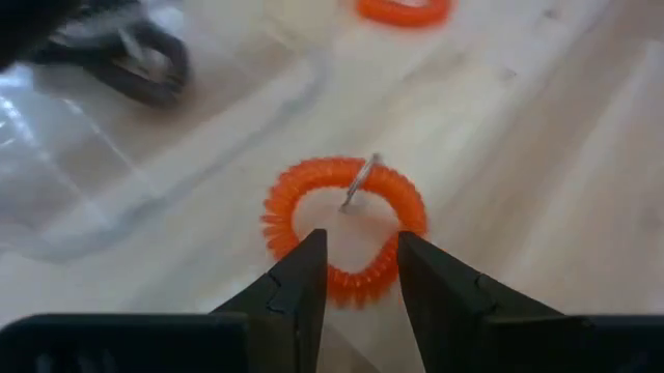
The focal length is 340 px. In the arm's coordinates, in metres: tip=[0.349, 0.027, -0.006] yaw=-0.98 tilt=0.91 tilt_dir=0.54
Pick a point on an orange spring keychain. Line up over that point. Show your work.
Orange spring keychain: pixel (342, 224)
Where the gripper would land: (364, 251)
Gap right in the image ≈ -0.007 m
Gap up in the image ≈ 0.009 m
Image right, in the arm's axes = (cos(yaw), sin(yaw)) = (cos(-0.98), sin(-0.98)) = (0.557, -0.830)
Image up, in the arm's axes = (-sin(yaw), cos(yaw)) = (0.830, 0.557)
Move = gap right × image right + gap up × image up = -0.007 × (0.557, -0.830) + 0.009 × (0.830, 0.557) = (0.004, 0.011) m
New position = tip + move = (0.349, 0.027) + (0.004, 0.011) = (0.353, 0.038) m
Distance to move = √(0.004² + 0.011²) = 0.012 m
Already lined up (within 0.02 m)? 0.012 < 0.02, so yes
